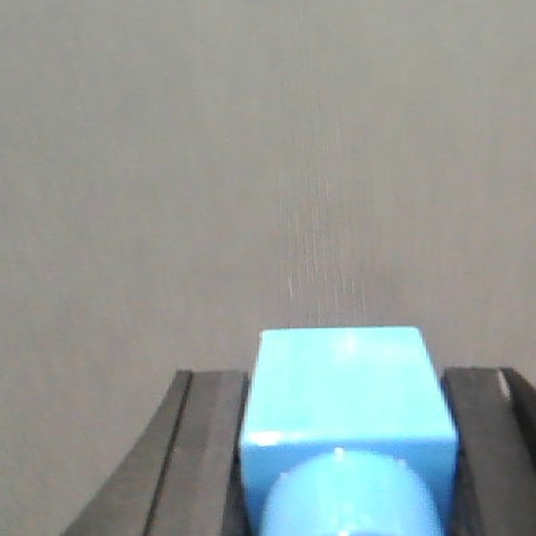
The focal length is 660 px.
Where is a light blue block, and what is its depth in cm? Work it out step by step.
Pixel: (330, 387)
Opposite edges: (242, 431), (452, 422)
Size in pixels = sqrt((452 - 242)**2 + (431 - 422)**2) = 210 px
Real size ~ 3.0 cm
Distance = focal length * real size / size in pixels = 660 * 3.0 / 210 = 9.4 cm
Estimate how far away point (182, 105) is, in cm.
45.7
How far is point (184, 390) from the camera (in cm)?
10.5
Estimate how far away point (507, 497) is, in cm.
8.6
